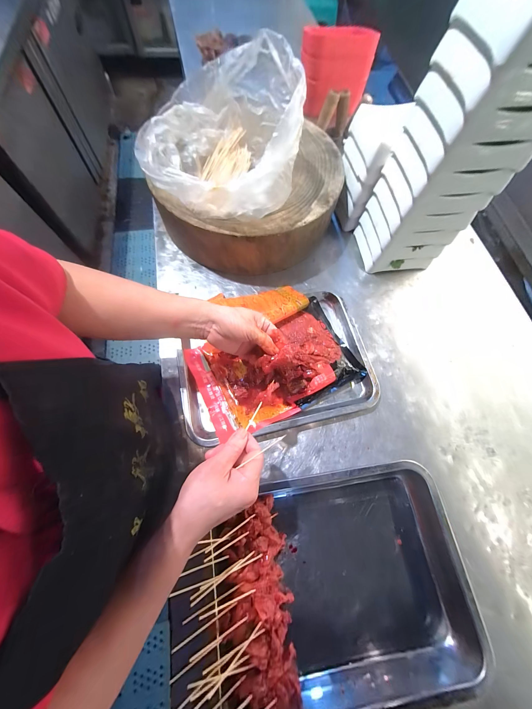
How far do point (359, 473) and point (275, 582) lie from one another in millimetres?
192

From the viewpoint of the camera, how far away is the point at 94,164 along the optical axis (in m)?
1.306

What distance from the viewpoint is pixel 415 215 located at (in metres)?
0.409

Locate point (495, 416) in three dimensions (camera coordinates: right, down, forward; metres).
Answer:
(0.423, 0.114, 0.440)

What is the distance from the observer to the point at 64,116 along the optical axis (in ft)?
3.393

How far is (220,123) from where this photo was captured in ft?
1.570

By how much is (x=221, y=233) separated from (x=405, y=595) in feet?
2.109

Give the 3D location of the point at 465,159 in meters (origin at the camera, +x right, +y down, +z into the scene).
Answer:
(0.281, -0.274, 0.335)

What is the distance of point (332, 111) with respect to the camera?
0.655m

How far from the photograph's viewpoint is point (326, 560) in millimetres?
360

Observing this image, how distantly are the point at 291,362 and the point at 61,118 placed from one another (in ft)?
4.834

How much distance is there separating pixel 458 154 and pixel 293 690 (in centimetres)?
72.4

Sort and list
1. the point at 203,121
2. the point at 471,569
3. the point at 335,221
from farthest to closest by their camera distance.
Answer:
the point at 335,221, the point at 203,121, the point at 471,569

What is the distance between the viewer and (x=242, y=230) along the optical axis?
0.434 meters

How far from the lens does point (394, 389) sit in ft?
1.488

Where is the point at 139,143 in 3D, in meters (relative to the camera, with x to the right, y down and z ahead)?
(-0.235, -0.393, 0.445)

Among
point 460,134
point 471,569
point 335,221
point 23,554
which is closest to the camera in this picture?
point 23,554

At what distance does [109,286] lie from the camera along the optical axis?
0.966 ft

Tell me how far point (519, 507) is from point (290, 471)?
381mm

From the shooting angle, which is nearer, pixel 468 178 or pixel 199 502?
pixel 199 502

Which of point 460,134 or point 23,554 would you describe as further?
point 460,134

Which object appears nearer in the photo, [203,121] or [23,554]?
[23,554]

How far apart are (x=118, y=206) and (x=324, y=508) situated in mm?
1959
